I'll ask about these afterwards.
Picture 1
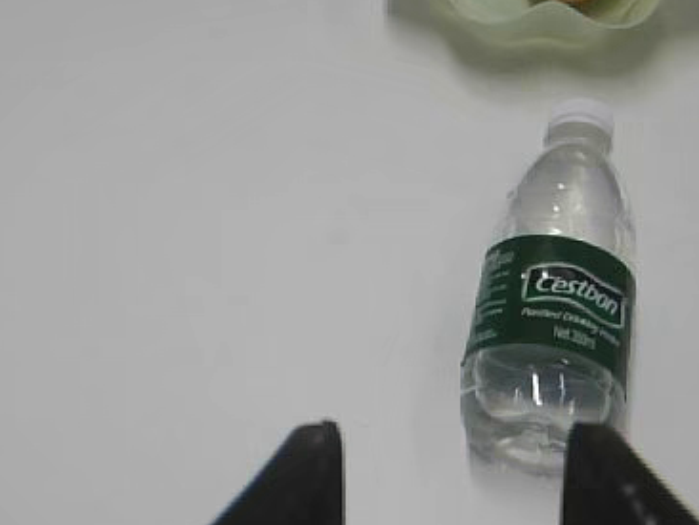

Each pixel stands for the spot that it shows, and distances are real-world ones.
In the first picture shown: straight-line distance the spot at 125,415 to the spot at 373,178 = 6in
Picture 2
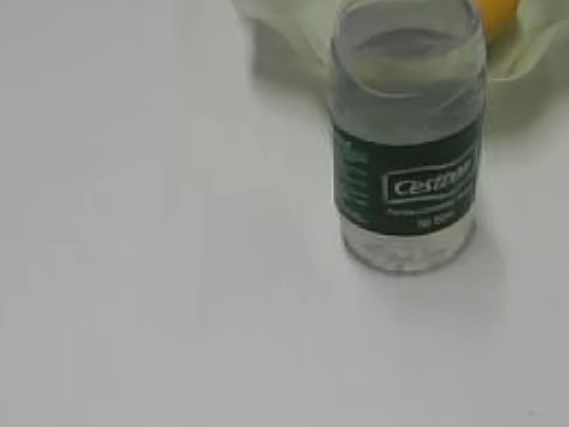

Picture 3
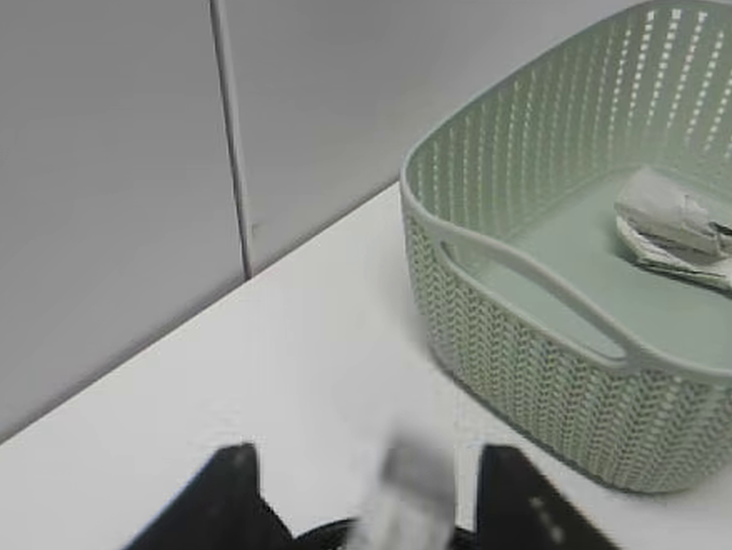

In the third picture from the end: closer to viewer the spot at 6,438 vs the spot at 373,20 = the spot at 6,438
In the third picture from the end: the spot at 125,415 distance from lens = 16in
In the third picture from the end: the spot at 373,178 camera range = 18in
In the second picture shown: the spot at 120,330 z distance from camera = 18in
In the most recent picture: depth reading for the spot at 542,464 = 12in
